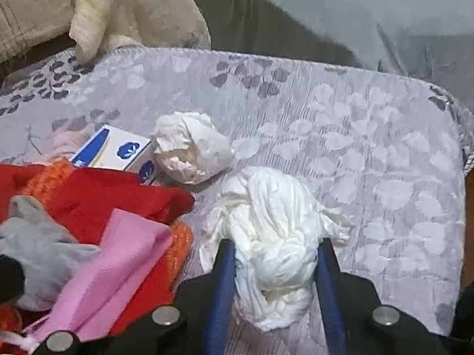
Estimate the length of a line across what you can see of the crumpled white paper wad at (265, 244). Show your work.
True span ≈ 4.7 cm
Opposite edges: (237, 295), (301, 181)
Span in the image = √((301 − 237)² + (295 − 181)²) = 131 px
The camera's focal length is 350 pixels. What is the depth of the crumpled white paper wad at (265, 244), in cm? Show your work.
Distance from the camera = focal length × true span / span in the image = 350 × 4.7 / 131 = 12.6 cm
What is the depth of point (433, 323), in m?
0.163
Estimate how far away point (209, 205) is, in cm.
24.0
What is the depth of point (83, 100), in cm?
35.7
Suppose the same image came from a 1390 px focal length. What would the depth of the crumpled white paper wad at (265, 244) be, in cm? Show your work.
Distance from the camera = focal length × true span / span in the image = 1390 × 4.7 / 131 = 49.9 cm
